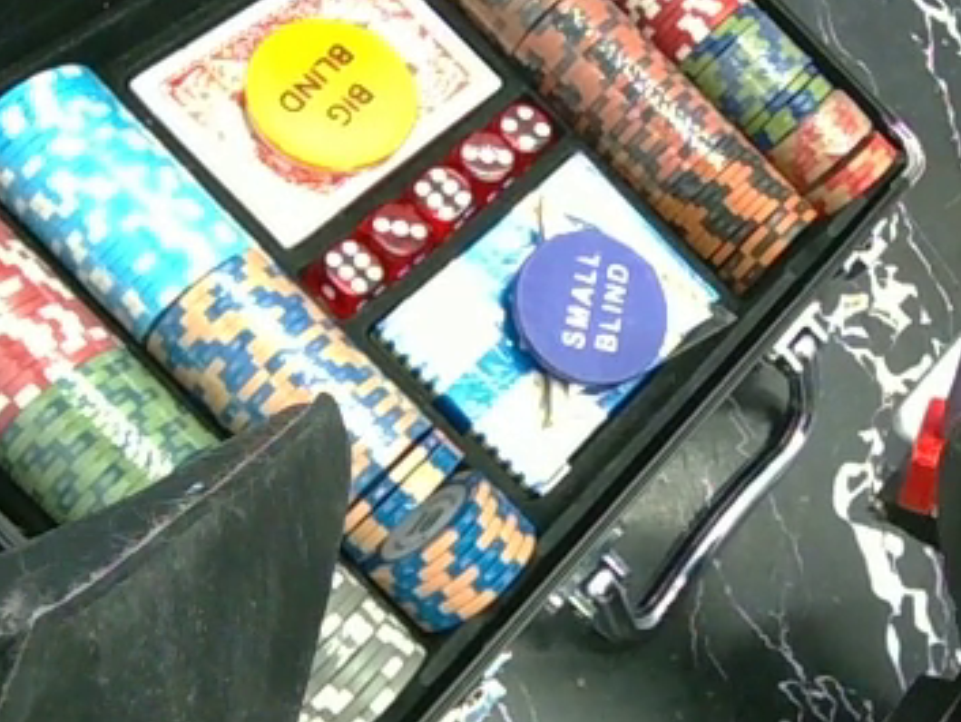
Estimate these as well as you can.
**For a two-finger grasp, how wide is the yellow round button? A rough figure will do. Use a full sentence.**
To grasp the yellow round button, the gripper must open about 5 cm.

